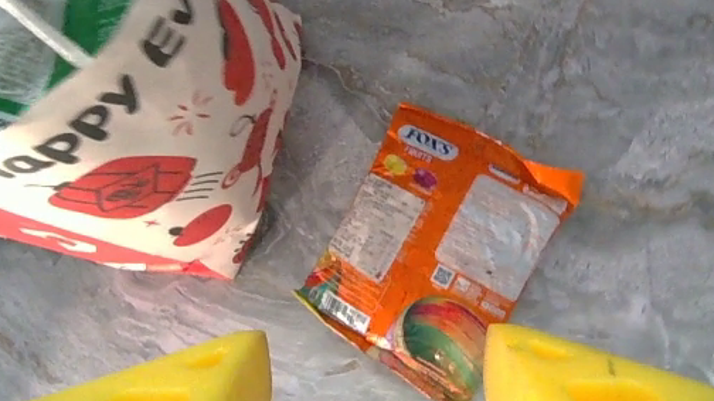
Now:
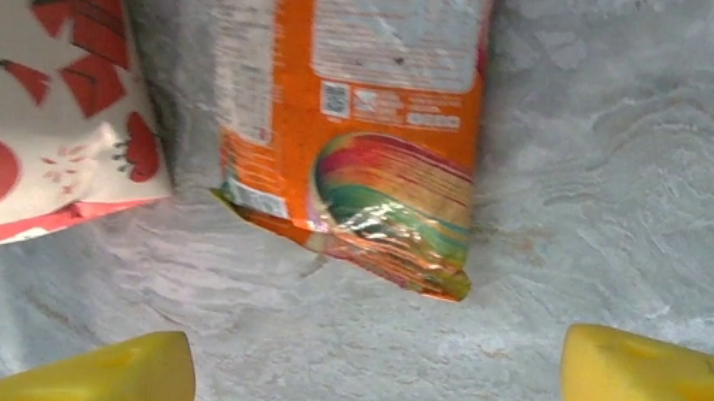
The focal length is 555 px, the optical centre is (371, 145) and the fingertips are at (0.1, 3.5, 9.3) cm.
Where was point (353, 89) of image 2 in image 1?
[456, 276]
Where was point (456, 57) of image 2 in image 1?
[516, 282]
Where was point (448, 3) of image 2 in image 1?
[523, 255]
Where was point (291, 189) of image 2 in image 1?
[382, 314]
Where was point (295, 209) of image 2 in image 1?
[376, 327]
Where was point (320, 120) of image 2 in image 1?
[427, 283]
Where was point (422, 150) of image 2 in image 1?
[481, 323]
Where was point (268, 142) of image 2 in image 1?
[380, 281]
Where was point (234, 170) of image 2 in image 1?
[335, 286]
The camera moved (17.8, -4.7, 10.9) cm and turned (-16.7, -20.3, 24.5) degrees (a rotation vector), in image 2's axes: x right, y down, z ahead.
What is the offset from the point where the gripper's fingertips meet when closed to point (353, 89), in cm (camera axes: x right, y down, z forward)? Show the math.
In image 1: (456, 276)
Lens distortion: small
Without the rotation = (456, 276) rotated by (16.7, 20.3, -24.5) degrees = (689, 23)
Parallax in x = 689 - 353 = 336 px
Pixels from centre = 689 - 371 = 318 px
Depth = (focal length * move right - pixels from centre * move ahead) / parallax = (555 * 17.8 - 318 * 10.9) / 336 = (9879 - 3466.2) / 336 = 6412.8 / 336 = 19.1 cm
Right of the camera = (x - centre x) * depth / focal length = (353 - 371) * 19.1 / 555 = -0.6 cm
Down from the camera = (y - centre y) * depth / focal length = (89 - 145) * 19.1 / 555 = -1.9 cm
Offset = (right, down, depth) - fingertips = (-0.6, -1.9, 19.1) - (0.1, 3.5, 9.3) = (-0.7, -5.4, 9.8) cm
If I closed now, would that point be between the fingertips? no
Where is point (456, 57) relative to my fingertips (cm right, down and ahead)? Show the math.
In image 1: (516, 282)
Lens distortion: small
Without the rotation = (516, 282) rotated by (16.7, 20.3, -24.5) degrees = (768, -1)
Parallax in x = 768 - 456 = 312 px
Pixels from centre = 768 - 371 = 397 px
Depth = (focal length * move right - pixels from centre * move ahead) / parallax = (555 * 17.8 - 397 * 10.9) / 312 = (9879 - 4327.3) / 312 = 5551.7 / 312 = 17.8 cm
Right of the camera = (x - centre x) * depth / focal length = (456 - 371) * 17.8 / 555 = 2.7 cm
Down from the camera = (y - centre y) * depth / focal length = (57 - 145) * 17.8 / 555 = -2.8 cm
Offset = (right, down, depth) - fingertips = (2.7, -2.8, 17.8) - (0.1, 3.5, 9.3) = (2.6, -6.3, 8.5) cm
If I closed now, would that point be between the fingertips? no
